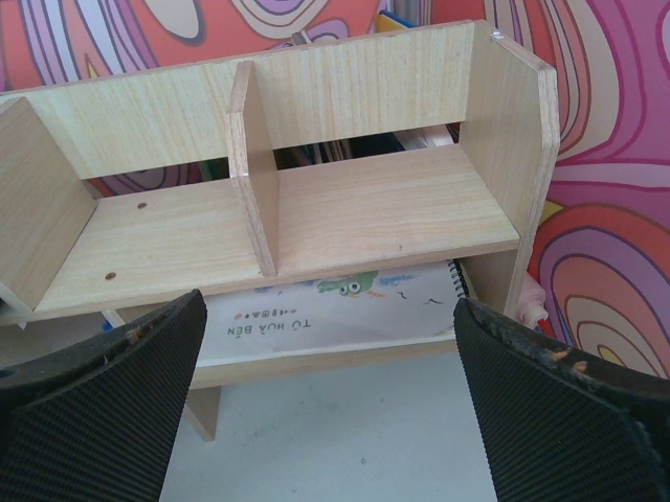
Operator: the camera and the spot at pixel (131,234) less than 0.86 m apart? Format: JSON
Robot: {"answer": true}
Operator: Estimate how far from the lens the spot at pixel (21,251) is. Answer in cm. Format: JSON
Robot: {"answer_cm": 30.5}
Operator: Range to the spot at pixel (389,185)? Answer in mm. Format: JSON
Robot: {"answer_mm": 369}
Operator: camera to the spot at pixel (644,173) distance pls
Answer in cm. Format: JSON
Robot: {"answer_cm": 32.9}
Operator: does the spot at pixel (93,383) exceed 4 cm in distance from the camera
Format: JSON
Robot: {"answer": true}
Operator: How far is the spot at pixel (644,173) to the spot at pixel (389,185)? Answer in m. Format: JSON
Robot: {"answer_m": 0.203}
